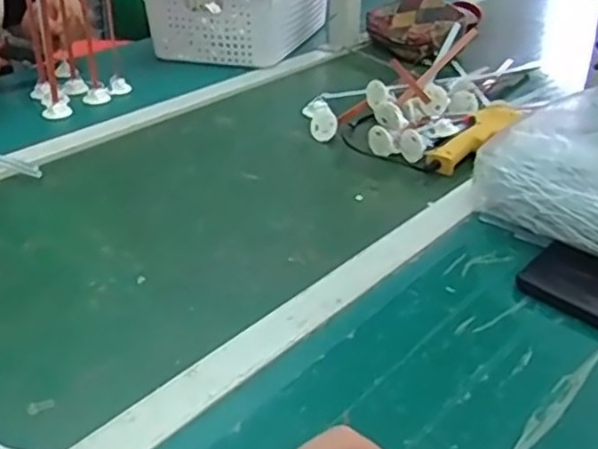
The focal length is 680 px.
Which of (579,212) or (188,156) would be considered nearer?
(579,212)

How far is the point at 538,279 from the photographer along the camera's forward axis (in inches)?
25.58

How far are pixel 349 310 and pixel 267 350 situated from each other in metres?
0.079

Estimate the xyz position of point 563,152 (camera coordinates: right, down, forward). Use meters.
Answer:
(0.241, -0.067, 0.636)

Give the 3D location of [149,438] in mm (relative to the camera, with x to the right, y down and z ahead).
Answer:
(-97, 137, 453)

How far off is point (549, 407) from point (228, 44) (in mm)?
805

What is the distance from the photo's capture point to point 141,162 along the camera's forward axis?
32.43 inches

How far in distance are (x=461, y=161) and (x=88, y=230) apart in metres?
0.429

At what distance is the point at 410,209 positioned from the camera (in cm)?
74.4

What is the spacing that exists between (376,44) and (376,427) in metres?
0.894

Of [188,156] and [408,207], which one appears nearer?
[408,207]

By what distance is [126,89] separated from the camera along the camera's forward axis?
1016 millimetres

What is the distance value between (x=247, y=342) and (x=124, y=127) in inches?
18.00

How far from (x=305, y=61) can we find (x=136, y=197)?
20.40 inches

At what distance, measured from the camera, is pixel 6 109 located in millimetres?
991

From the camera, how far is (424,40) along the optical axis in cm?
112.9

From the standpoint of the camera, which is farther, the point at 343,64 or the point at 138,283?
the point at 343,64

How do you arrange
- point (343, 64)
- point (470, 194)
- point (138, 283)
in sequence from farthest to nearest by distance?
point (343, 64), point (470, 194), point (138, 283)

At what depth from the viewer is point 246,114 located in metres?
0.951

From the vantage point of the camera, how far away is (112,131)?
0.885 meters

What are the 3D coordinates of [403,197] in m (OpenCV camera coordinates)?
(0.115, -0.031, 0.764)

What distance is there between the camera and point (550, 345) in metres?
0.554

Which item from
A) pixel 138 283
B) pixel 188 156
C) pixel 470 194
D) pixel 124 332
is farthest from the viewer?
pixel 188 156
